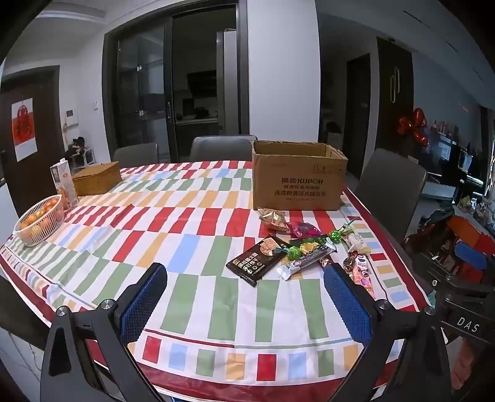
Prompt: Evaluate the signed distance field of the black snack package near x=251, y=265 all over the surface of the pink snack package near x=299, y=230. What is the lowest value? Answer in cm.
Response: 2

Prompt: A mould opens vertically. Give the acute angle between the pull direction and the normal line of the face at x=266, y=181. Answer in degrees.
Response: 87

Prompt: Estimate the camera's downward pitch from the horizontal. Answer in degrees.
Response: 28

